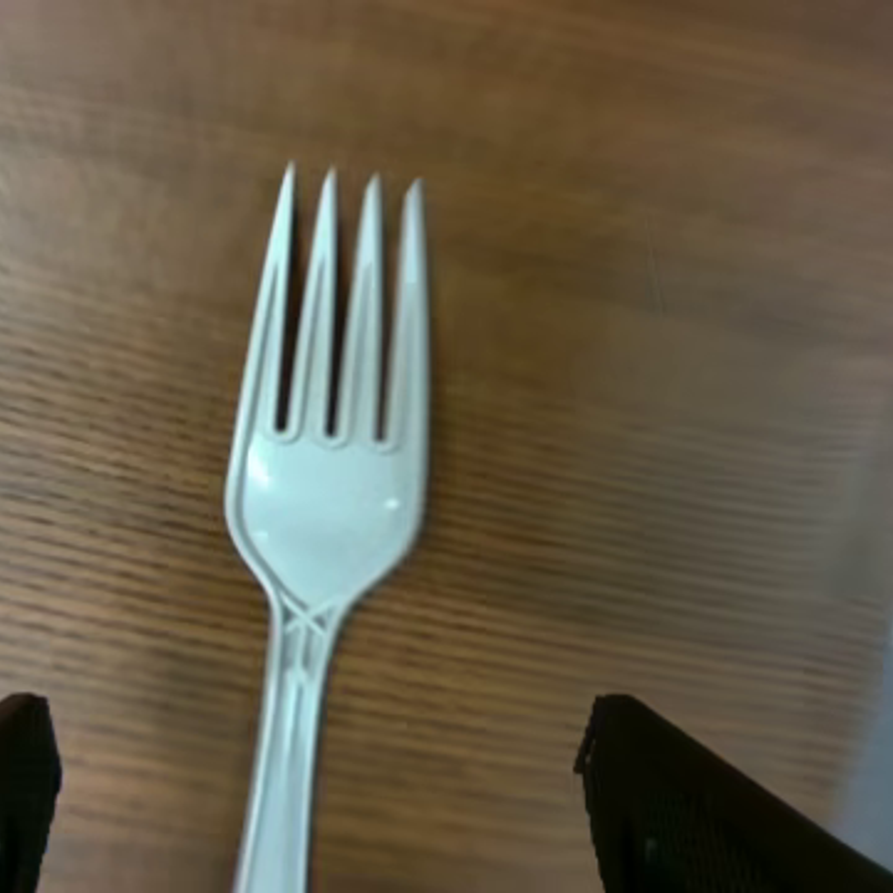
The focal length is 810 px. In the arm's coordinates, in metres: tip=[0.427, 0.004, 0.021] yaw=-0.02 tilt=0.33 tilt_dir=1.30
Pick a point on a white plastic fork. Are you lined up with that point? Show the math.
White plastic fork: at (323, 479)
Where the gripper would land: (305, 636)
Gap right in the image ≈ 0.002 m
Gap up in the image ≈ 0.026 m
Image right, in the arm's axes = (cos(yaw), sin(yaw)) = (cos(-0.02), sin(-0.02)) = (1.000, -0.020)
Image up, in the arm's axes = (-sin(yaw), cos(yaw)) = (0.020, 1.000)
Move = gap right × image right + gap up × image up = 0.002 × (1.000, -0.020) + 0.026 × (0.020, 1.000) = (0.003, 0.026) m
New position = tip + move = (0.427, 0.004) + (0.003, 0.026) = (0.430, 0.030) m
Distance to move = √(0.003² + 0.026²) = 0.026 m
Lined up (within 0.02 m)? 0.026 ≥ 0.02, so no
